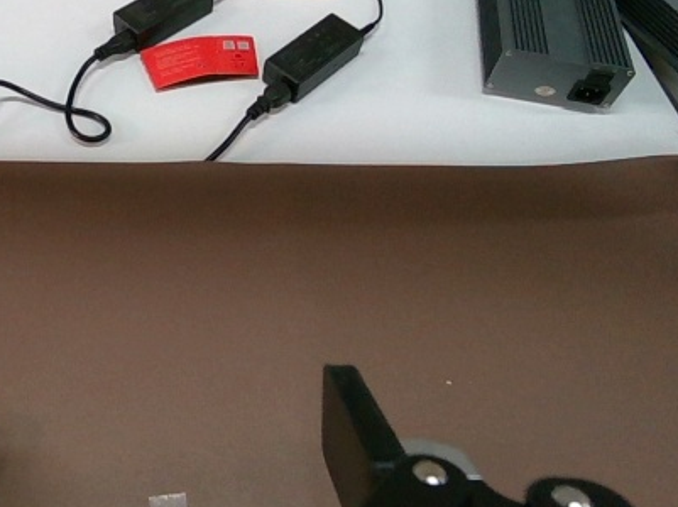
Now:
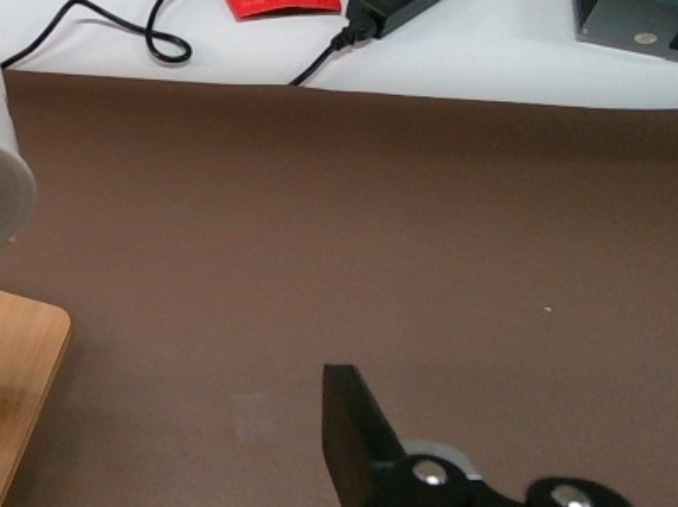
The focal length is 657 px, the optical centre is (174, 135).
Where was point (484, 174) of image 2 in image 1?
[391, 245]
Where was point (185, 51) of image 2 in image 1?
[104, 128]
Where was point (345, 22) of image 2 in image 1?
[261, 88]
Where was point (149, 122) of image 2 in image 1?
[68, 210]
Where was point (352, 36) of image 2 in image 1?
[267, 105]
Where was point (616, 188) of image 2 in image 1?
[514, 251]
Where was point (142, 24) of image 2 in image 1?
[62, 101]
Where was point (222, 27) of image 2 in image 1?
[141, 99]
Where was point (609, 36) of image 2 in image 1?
[512, 89]
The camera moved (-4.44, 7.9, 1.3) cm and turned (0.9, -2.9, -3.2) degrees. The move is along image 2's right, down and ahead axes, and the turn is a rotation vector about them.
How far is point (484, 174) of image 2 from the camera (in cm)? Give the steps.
In image 1: (391, 245)
Lens distortion: small
Without the rotation = (391, 245) rotated by (-0.9, 2.9, 3.2) degrees = (422, 271)
Parallax in y = 271 - 174 = 97 px
Pixels from centre = 271 - 135 = 136 px
Depth = (focal length * move down - pixels from centre * move ahead) / parallax = (657 * 7.9 - 136 * 1.3) / 97 = (5190.3 - 176.8) / 97 = 5013.5 / 97 = 51.7 cm
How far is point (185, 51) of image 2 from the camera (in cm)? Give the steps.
In image 1: (104, 128)
Lens distortion: small
Without the rotation = (104, 128) rotated by (-0.9, 2.9, 3.2) degrees = (138, 135)
Parallax in y = 135 - 51 = 84 px
Pixels from centre = 135 - 135 = 0 px
Depth = (focal length * move down - pixels from centre * move ahead) / parallax = (657 * 7.9 - 0 * 1.3) / 84 = (5190.3 - 0) / 84 = 5190.3 / 84 = 61.8 cm
